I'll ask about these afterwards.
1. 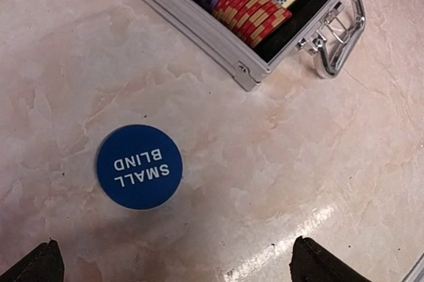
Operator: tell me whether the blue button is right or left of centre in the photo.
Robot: Left.
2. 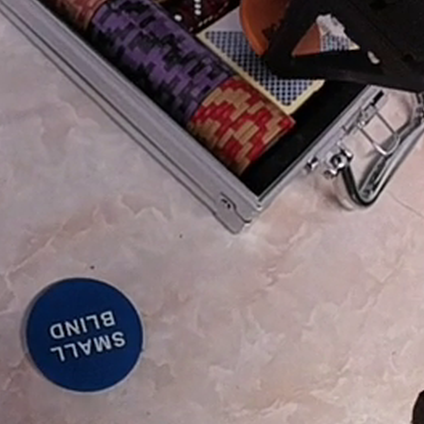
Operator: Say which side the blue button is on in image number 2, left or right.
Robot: Left.
